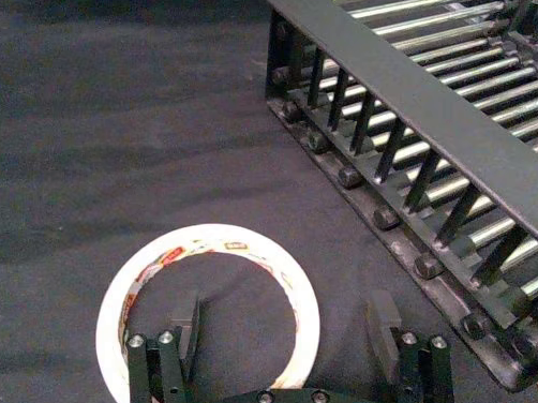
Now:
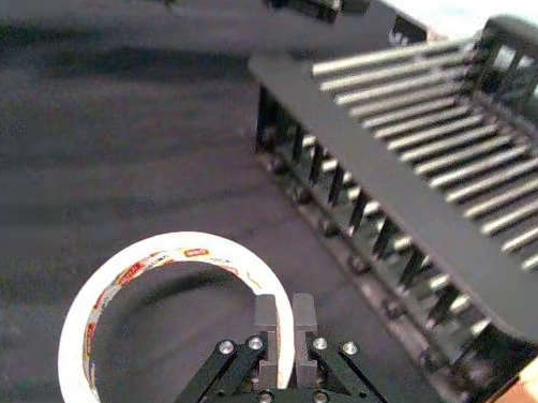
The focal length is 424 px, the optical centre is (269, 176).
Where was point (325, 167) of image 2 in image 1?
[345, 113]
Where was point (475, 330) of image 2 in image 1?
[529, 291]
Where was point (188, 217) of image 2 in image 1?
[191, 168]
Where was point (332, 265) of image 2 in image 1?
[356, 219]
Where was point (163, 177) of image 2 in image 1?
[162, 125]
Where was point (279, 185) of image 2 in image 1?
[292, 134]
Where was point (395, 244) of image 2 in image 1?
[430, 196]
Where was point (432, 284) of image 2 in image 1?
[474, 239]
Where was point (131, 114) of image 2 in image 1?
[126, 58]
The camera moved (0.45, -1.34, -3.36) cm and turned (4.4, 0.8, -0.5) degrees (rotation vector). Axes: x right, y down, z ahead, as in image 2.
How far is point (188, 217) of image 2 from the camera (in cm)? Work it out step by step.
Same point in image 1: (191, 168)
Lens distortion: small
With the camera's turn undone = (191, 168) rotated by (-4.4, -0.8, 0.5) degrees = (185, 200)
Disparity in y = 200 - 217 = -17 px
Pixels from centre = 200 - 176 = 24 px
Depth = (focal length * move down - pixels from centre * move ahead) / disparity = (424 * (-1.34) - 24 * (-3.36)) / (-17) = (-568.16 - (-80.64)) / (-17) = -487.52 / (-17) = 28.7 cm
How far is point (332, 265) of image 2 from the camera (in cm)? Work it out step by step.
Same point in image 1: (356, 219)
Lens distortion: small
With the camera's turn undone = (356, 219) rotated by (-4.4, -0.8, 0.5) degrees = (350, 253)
Disparity in x = 350 - 332 = 18 px
Pixels from centre = 350 - 269 = 81 px
Depth = (focal length * move right - pixels from centre * move ahead) / disparity = (424 * 0.45 - 81 * (-3.36)) / 18 = (190.8 - (-272.16)) / 18 = 462.96 / 18 = 25.7 cm
